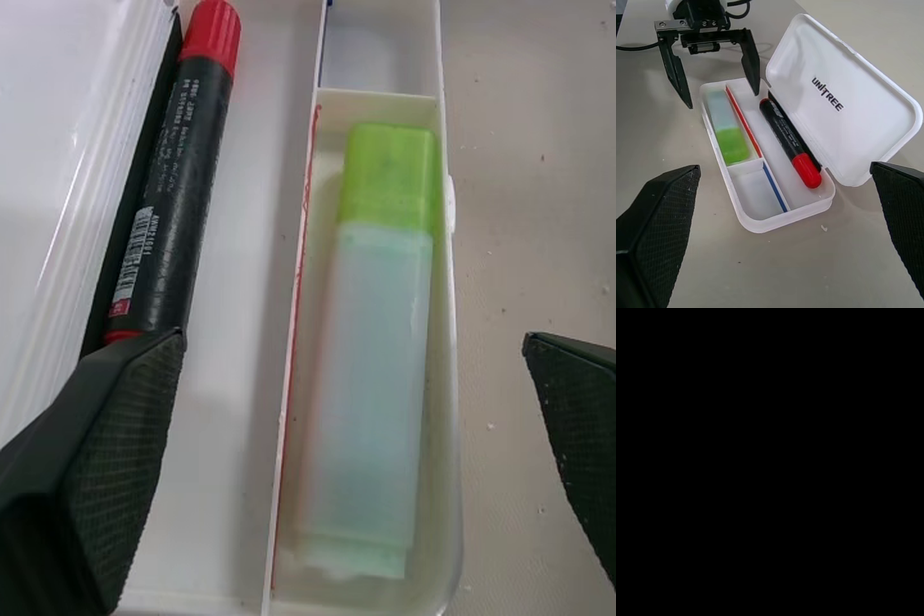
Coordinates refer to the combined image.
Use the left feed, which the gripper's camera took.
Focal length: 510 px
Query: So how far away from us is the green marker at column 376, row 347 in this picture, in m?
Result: Its depth is about 0.115 metres.
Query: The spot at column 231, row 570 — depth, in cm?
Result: Somewhere near 10.4 centimetres.
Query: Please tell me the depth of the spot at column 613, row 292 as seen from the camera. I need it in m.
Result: 0.135 metres from the camera.
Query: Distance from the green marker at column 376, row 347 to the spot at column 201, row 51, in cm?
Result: roughly 10.5 centimetres
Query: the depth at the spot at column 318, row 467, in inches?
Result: Roughly 4.2 inches from the viewpoint.
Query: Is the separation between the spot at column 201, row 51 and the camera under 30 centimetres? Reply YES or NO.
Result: YES
